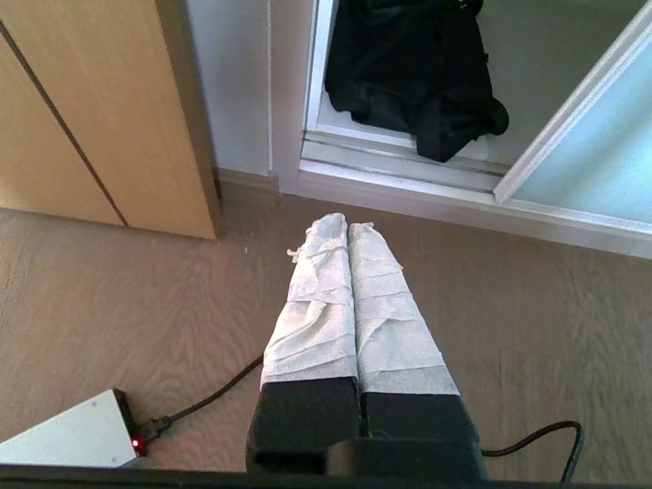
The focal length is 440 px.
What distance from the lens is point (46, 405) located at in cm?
60.9

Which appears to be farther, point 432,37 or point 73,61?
point 432,37

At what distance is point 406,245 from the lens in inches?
31.16

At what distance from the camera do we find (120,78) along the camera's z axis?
0.416 metres

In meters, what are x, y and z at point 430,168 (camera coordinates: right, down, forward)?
(0.183, -0.134, 0.784)

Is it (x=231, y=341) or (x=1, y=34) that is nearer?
(x=1, y=34)

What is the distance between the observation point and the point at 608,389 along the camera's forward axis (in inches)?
28.43

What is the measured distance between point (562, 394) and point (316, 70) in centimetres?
63.8

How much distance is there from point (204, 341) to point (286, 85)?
0.397m

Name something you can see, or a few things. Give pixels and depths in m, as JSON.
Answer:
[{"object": "floor track", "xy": [402, 159], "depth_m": 0.785}, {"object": "wooden floor", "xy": [36, 326], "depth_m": 0.651}]

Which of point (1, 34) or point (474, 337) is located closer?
point (1, 34)

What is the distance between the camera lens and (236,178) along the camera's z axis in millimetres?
746

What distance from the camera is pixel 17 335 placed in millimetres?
642

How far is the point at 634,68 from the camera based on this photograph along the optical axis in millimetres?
512

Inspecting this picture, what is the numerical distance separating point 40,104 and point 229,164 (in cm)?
30.4

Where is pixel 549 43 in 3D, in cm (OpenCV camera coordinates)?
(47.2, -42.3, 95.1)

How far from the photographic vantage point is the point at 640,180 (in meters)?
0.678

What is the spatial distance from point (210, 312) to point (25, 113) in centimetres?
37.1
